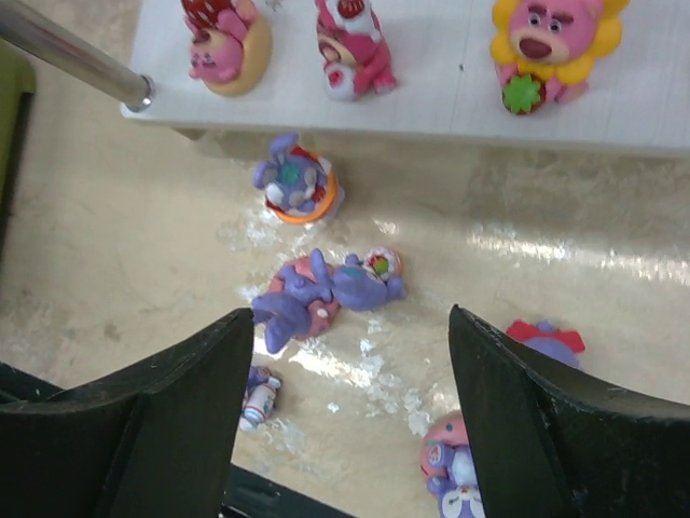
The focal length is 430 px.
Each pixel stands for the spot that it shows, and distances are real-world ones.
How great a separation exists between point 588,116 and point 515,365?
18.1 cm

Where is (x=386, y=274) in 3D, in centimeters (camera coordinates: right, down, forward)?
(2.2, 0.6, 29.0)

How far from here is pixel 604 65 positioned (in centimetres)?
21.5

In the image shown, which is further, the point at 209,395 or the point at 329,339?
the point at 329,339

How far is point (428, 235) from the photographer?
12.08 inches

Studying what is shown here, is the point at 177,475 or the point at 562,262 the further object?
the point at 562,262

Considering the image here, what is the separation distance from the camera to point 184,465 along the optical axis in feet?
0.29

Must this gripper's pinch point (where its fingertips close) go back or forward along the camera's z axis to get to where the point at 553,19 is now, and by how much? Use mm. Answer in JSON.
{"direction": "forward", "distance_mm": 29}

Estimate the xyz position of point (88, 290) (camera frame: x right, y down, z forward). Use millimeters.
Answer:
(-267, 25, 424)

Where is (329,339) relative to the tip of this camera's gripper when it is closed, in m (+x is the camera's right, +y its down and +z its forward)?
(-0.017, 0.039, 0.178)

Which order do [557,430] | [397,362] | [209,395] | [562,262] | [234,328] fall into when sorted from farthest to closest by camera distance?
[397,362], [562,262], [234,328], [209,395], [557,430]

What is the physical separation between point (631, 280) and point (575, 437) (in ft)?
0.79

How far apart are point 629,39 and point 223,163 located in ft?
1.00

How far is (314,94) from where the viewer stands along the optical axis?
10.84 inches

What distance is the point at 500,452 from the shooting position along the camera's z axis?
9.7cm

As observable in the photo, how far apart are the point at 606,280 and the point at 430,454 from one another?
0.16 m

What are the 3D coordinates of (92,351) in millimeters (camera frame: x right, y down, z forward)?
(-258, 85, 415)

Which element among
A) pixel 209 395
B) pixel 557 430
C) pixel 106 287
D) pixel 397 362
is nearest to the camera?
pixel 557 430

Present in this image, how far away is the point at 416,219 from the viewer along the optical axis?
311mm

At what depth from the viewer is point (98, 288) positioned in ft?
1.38

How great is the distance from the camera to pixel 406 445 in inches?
11.78

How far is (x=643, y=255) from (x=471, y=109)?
14.0cm

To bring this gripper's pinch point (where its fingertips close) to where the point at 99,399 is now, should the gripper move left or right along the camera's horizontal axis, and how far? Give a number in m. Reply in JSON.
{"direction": "left", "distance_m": 0.040}

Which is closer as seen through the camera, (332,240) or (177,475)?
(177,475)

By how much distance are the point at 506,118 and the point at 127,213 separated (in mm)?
358

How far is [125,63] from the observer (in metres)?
0.43

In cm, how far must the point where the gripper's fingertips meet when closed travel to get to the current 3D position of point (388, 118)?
15.2
